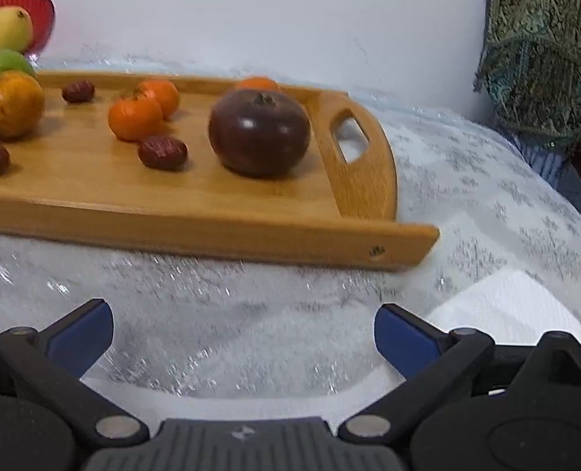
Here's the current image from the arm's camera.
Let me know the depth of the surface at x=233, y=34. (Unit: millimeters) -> 654 mm.
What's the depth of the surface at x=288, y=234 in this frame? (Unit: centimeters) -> 19.8 cm.
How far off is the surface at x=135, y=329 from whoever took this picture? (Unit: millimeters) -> 165 mm.
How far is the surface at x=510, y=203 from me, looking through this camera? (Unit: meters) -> 0.313 m.
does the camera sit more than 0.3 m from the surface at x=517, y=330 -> No.
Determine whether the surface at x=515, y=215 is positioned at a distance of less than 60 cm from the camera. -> Yes.
